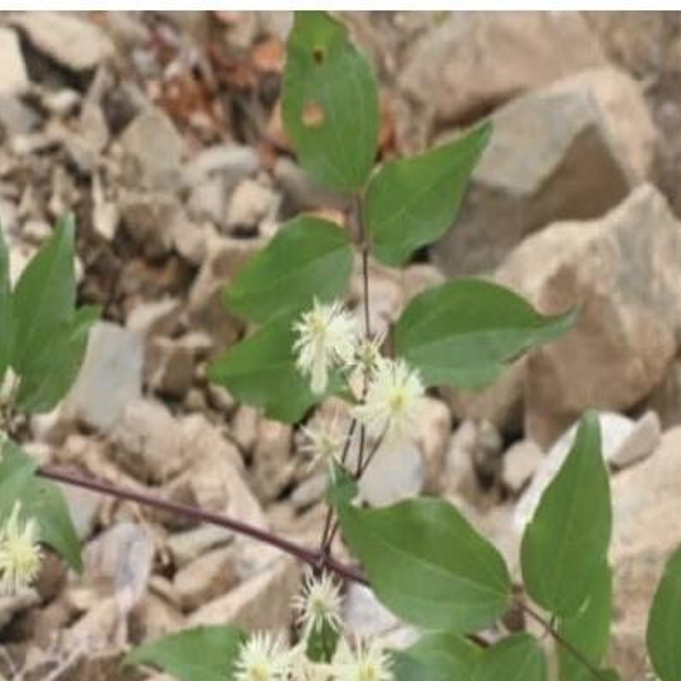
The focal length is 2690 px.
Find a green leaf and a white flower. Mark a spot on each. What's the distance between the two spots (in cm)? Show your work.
Green leaf: at (569, 528), depth: about 80.2 cm
White flower: at (324, 343), depth: about 83.0 cm
Gap across the image: about 9.1 cm
Depth gap = 83.0 - 80.2 = 2.8 cm
Total distance = sqrt(gap across the image^2 + depth gap^2) = sqrt(9.1^2 + 2.8^2) = 9.5 cm
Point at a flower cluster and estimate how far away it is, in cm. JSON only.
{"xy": [362, 375], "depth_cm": 84.2}
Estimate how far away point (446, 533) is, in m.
0.815
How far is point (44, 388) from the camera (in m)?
0.883
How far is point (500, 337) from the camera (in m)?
0.862
